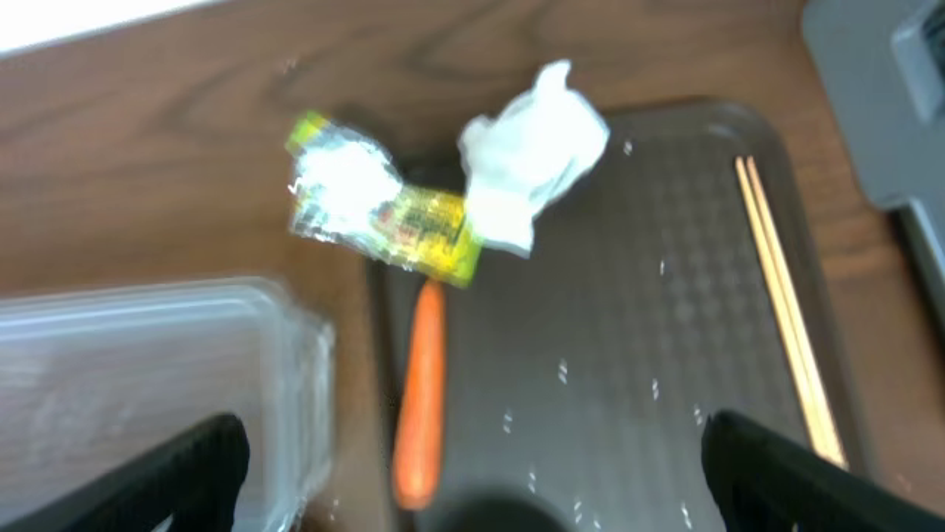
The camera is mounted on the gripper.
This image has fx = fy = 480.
The answer for where the white tissue located at (x=529, y=149) is vertically in the image relative to the carrot located at (x=418, y=445) is up.
As seen in the photo, from the gripper the white tissue located at (x=529, y=149) is off to the right.
Horizontally, the carrot located at (x=418, y=445) falls on this side of the gripper in the photo: left
